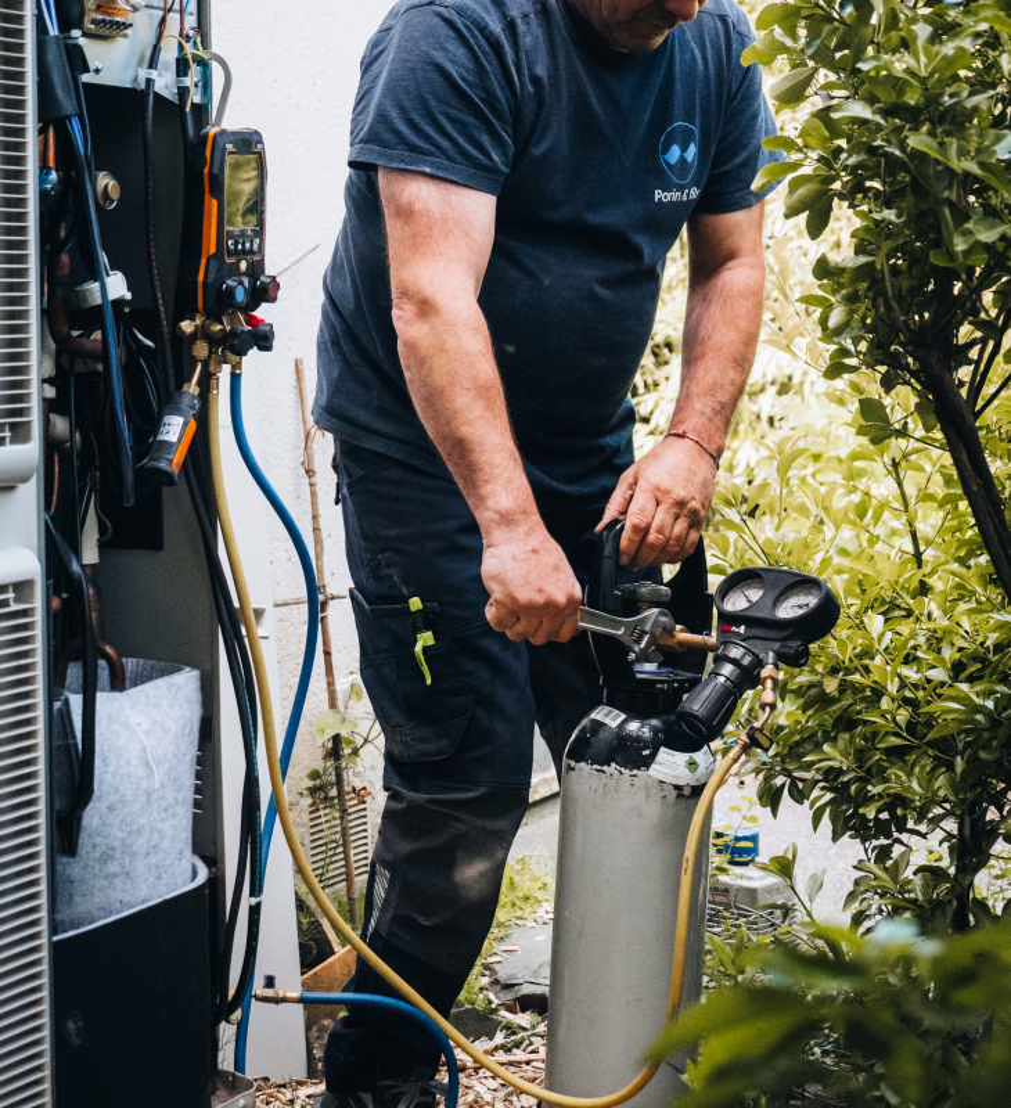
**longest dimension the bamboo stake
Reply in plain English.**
Maybe 0.9 metres.

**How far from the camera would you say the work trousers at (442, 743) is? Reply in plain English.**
Somewhere near 1.9 metres.

